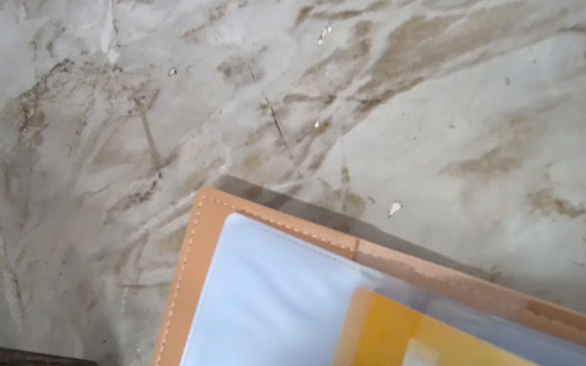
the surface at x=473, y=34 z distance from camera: 12.1 cm
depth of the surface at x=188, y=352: 13.2 cm
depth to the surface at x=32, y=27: 23.1 cm
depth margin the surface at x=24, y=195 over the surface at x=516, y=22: 9.1 cm
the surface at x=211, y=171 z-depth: 15.6 cm
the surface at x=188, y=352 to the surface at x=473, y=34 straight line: 11.9 cm
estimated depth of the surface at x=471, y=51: 12.0 cm
